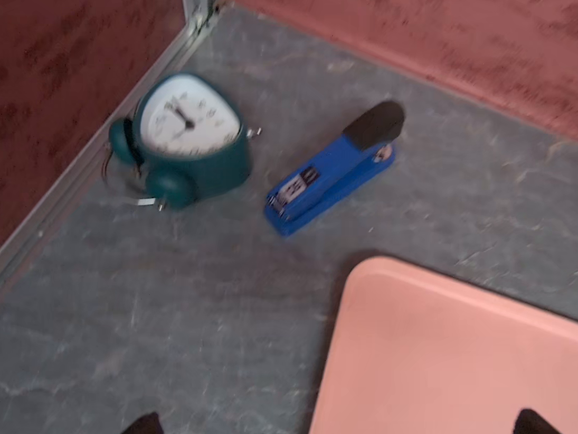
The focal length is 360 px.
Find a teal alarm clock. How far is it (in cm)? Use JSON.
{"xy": [186, 134], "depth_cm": 27.6}
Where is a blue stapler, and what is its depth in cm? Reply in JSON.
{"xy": [331, 172], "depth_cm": 29.6}
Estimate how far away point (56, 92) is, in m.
0.306
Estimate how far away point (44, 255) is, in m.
0.263
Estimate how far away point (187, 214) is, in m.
0.300
